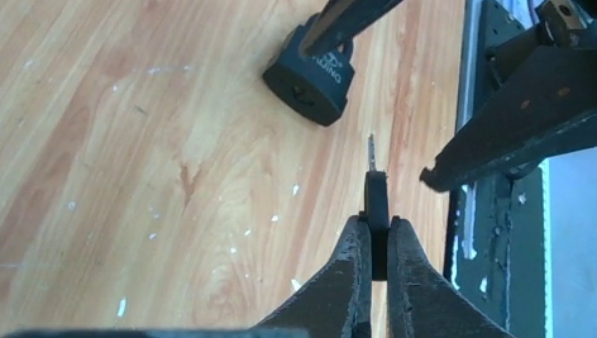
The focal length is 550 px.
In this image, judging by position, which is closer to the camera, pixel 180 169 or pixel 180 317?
pixel 180 317

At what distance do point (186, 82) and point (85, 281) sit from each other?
0.126 m

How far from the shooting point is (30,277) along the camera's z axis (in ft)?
0.859

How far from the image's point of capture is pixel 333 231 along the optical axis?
1.184 ft

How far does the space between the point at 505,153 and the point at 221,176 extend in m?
0.187

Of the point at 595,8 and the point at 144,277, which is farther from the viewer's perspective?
the point at 144,277

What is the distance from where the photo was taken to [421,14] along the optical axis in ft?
1.646

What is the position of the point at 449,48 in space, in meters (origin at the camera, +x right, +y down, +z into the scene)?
(0.145, -0.116, 0.510)

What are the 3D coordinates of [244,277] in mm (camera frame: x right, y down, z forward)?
(-29, 61, 317)

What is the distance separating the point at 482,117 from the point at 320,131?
18.5 cm

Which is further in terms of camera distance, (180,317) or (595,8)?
(180,317)

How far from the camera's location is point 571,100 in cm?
17.5

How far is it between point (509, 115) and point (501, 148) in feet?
0.057

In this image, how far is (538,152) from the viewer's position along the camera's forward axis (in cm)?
18.0

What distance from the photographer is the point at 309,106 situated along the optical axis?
1.212ft

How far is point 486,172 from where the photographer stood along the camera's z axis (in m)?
0.191

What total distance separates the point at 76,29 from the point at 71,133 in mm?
60

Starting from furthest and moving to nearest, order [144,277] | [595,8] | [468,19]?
[468,19] > [144,277] > [595,8]

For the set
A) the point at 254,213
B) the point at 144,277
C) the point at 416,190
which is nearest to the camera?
the point at 144,277

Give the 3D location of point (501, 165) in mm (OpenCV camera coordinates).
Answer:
(72, -1, 186)

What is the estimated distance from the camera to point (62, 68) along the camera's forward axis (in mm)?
301

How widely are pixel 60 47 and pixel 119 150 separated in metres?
0.061

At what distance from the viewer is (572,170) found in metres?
0.570
